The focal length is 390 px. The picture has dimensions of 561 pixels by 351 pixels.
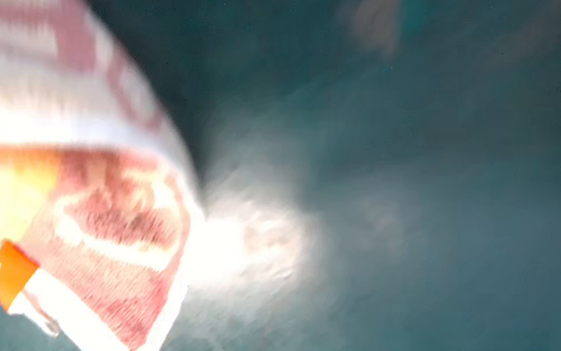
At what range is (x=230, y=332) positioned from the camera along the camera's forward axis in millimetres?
150

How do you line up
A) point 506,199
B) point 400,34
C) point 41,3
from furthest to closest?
point 506,199
point 400,34
point 41,3

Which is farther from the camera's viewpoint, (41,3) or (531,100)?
(531,100)

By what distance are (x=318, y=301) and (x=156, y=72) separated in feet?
0.309

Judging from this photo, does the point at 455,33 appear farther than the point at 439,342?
No

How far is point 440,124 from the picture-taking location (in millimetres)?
128

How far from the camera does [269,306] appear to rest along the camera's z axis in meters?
0.147

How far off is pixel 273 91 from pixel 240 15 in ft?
0.071

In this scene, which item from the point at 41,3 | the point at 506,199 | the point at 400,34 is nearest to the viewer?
the point at 41,3

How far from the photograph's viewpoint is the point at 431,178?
134 millimetres

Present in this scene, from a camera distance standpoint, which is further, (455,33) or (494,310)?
(494,310)

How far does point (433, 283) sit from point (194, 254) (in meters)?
0.082

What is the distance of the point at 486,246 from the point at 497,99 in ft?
0.147

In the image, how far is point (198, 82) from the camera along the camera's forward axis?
116 mm

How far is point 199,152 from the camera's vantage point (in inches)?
4.84

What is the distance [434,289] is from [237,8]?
10.9cm

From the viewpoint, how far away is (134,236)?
0.123m

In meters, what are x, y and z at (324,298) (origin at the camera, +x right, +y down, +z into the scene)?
(0.015, 0.042, 0.147)

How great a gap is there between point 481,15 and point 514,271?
0.078 m

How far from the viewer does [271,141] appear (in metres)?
0.124

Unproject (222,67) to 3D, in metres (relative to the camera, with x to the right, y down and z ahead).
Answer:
(-0.018, -0.029, 0.115)

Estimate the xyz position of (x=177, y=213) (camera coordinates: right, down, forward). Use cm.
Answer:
(-3.4, 1.2, 12.4)

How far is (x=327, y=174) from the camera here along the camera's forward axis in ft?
0.426
